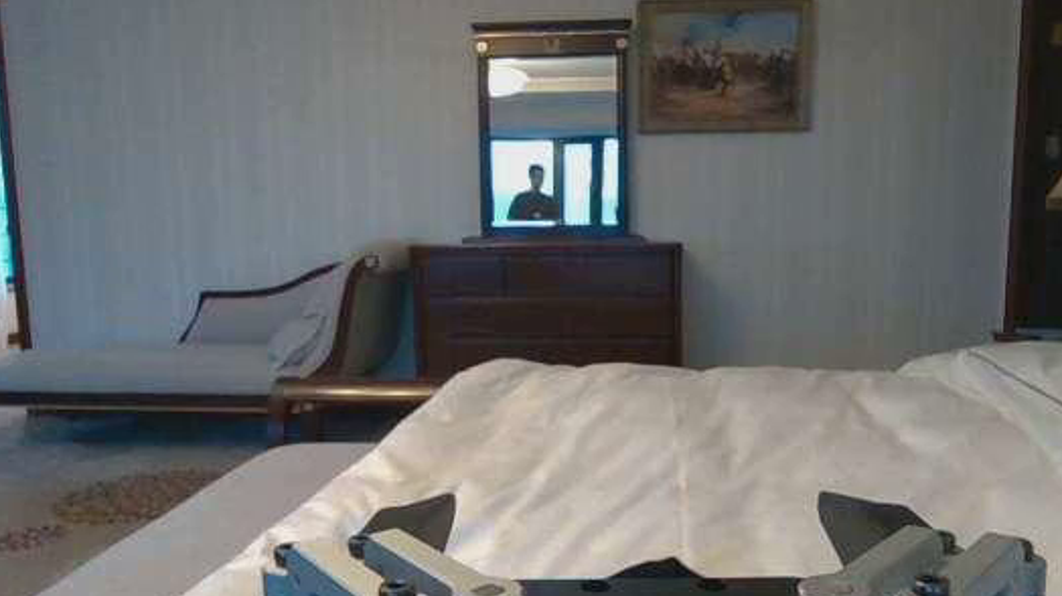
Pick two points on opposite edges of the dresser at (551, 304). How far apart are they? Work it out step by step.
True span ≈ 112.5 cm
Edges: (415, 313), (680, 296)
Span in pixels = √((680 − 415)² + (313 − 296)²) = 266 px
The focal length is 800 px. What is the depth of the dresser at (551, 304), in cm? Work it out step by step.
Distance = focal length × true span / span in pixels = 800 × 112.5 / 266 = 338.3 cm
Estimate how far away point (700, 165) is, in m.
3.749
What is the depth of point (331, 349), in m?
3.207
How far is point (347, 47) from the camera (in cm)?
375.2
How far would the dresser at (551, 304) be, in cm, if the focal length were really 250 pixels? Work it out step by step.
Distance = focal length × true span / span in pixels = 250 × 112.5 / 266 = 105.7 cm
